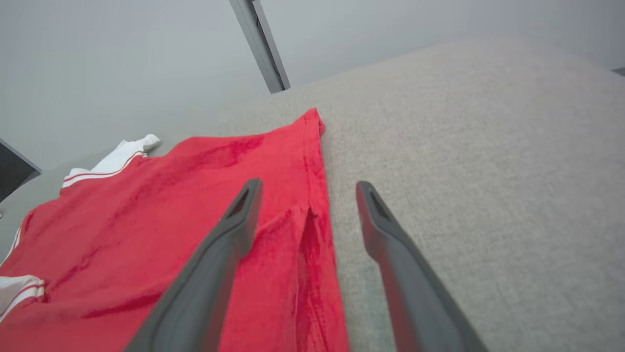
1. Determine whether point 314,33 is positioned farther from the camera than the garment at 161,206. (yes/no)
Yes.
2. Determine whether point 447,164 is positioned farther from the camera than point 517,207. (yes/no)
Yes.
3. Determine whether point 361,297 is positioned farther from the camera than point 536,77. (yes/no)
No.
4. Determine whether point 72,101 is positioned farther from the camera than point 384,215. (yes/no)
Yes.
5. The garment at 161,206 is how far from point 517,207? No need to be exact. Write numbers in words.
Thirty centimetres.
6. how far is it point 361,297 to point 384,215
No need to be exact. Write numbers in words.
Eight centimetres.
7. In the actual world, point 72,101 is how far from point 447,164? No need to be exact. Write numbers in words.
Ninety-nine centimetres.
